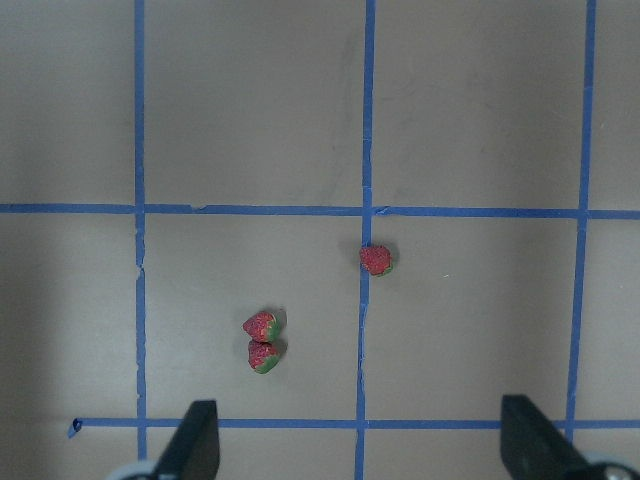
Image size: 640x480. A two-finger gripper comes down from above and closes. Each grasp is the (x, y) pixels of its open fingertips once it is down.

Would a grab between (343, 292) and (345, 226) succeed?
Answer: No

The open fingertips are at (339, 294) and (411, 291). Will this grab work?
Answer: No

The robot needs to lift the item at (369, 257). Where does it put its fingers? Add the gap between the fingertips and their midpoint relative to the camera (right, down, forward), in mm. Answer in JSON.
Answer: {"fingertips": [[360, 276], [390, 239]], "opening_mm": 51, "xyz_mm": [58, 18, 500]}

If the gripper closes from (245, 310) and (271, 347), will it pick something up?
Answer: No

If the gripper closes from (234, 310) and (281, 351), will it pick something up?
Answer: No

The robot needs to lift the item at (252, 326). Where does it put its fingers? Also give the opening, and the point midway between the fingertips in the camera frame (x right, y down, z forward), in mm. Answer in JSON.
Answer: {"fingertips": [[237, 315], [287, 336]], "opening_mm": 59, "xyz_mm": [-64, 91, 503]}

